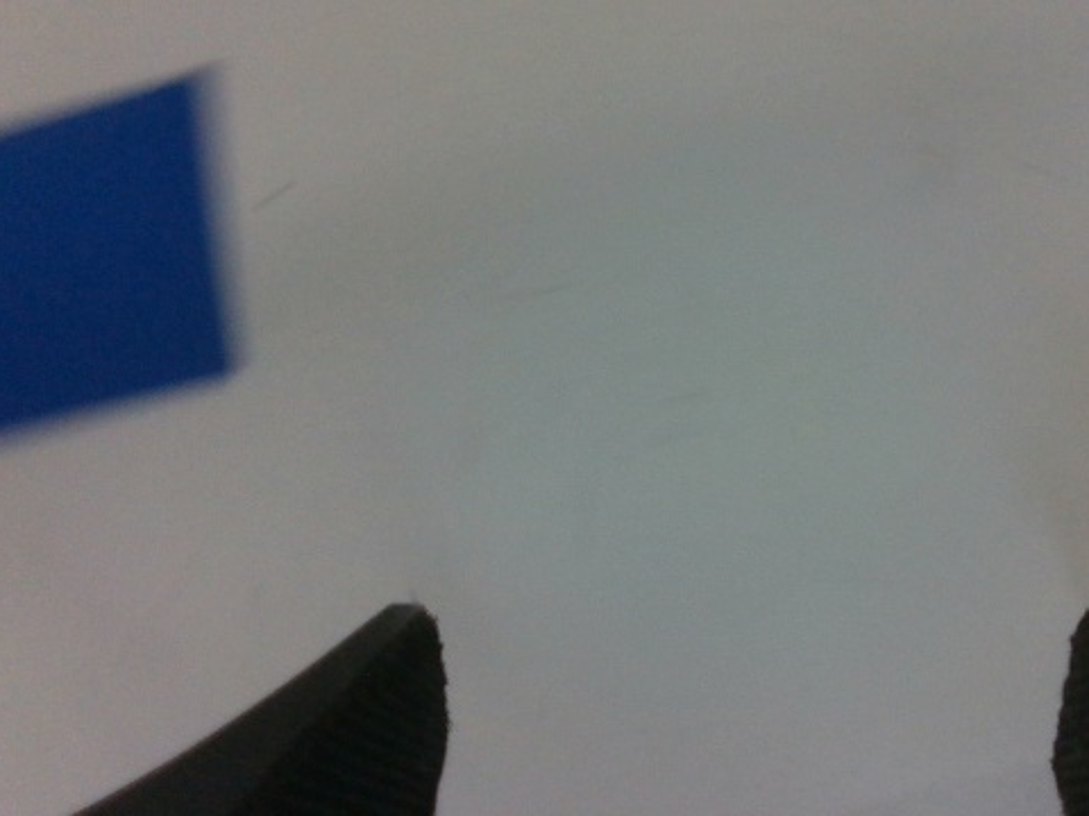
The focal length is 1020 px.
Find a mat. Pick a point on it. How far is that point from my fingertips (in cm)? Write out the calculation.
Where the fingertips would meet: at (744, 689), depth ≈ 11.9 cm
Mat: at (85, 252), depth ≈ 36.3 cm
Ahead = object depth − fingertip depth = 36.3 − 11.9 = 24.4 cm
Right of the fingertips ≈ -21.7 cm
Down from the fingertips ≈ -8.9 cm
Distance = √(ahead² + right² + down²) = √(24.4² + (-21.7)² + (-8.9)²) = 33.8 cm
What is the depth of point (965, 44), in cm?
32.0
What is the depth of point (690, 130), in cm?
33.3
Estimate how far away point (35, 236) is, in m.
0.367
